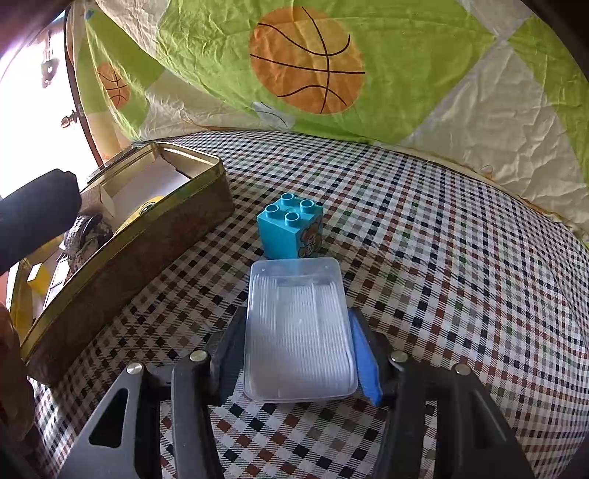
Prompt: In this picture, how far from the camera is the spot at pixel (156, 257) in inches?
Response: About 6.0 in.

Prompt: What's the distance from my viewpoint to the spot at pixel (141, 170) in inches?
Response: Close to 10.1 in.

Prompt: Quick one: the spot at pixel (450, 235) or the spot at pixel (410, 326), which is farther out from the camera?
Response: Looks like the spot at pixel (450, 235).

Prompt: is the spot at pixel (427, 427) further away than 2 in from cam
(yes/no)
Response: yes

Prompt: what is distance between the spot at pixel (309, 275) and the spot at pixel (427, 427)
Report lengths in inches.
Response: I get 4.5 in.

